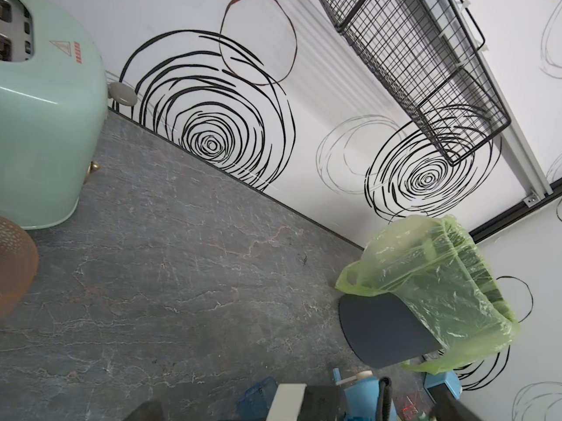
The side of the gripper that the green-bagged bin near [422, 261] is on is the right.
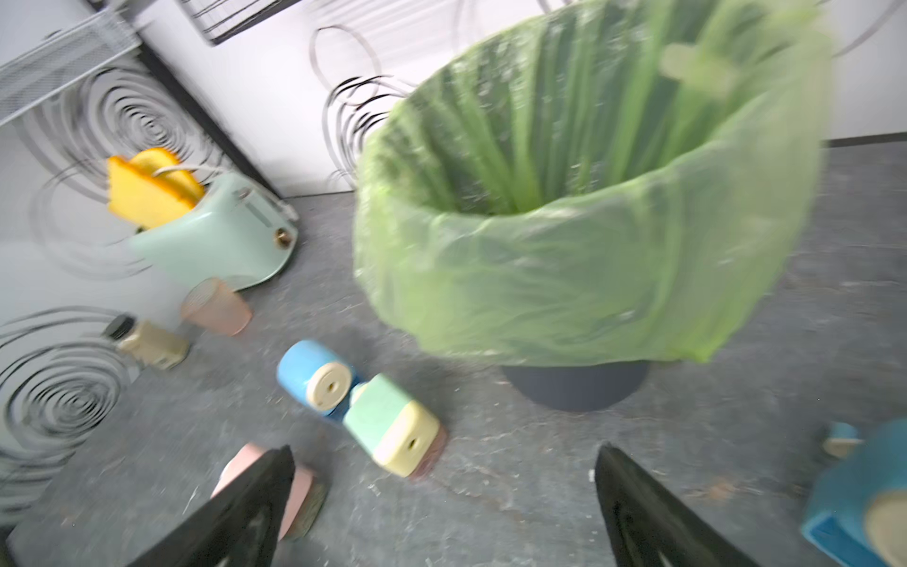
The side of the gripper that the green bag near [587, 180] is on is the right.
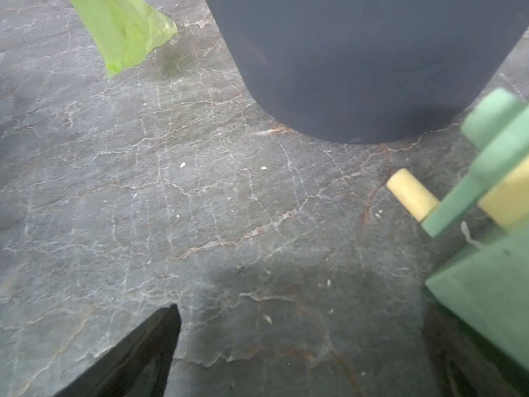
The side of the gripper that the green bag near [128, 28] is on is the left.
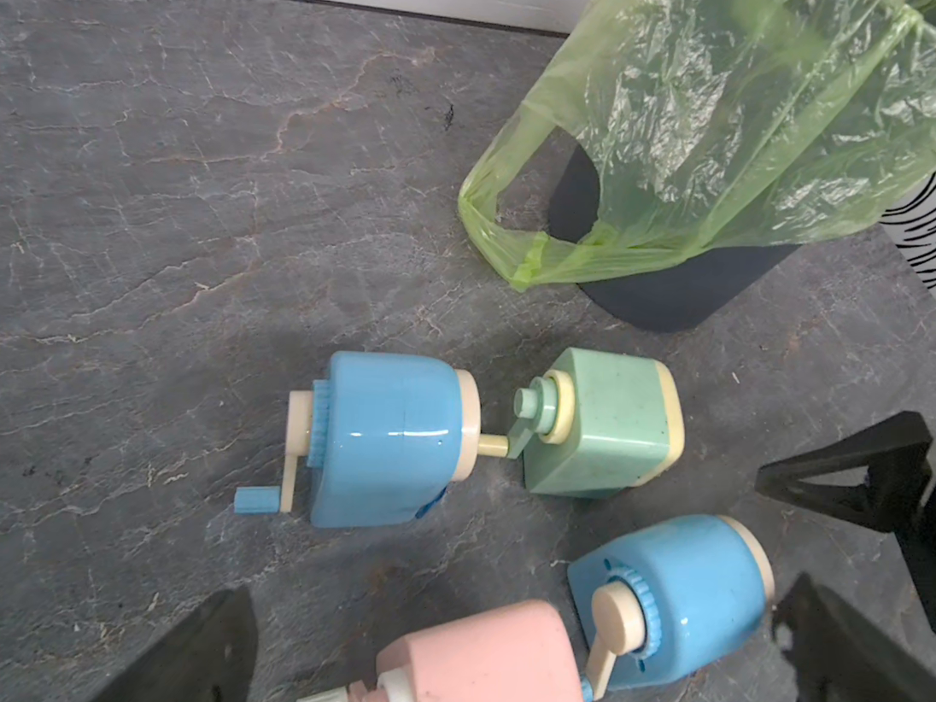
The side of the gripper that the green bag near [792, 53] is on is the right.
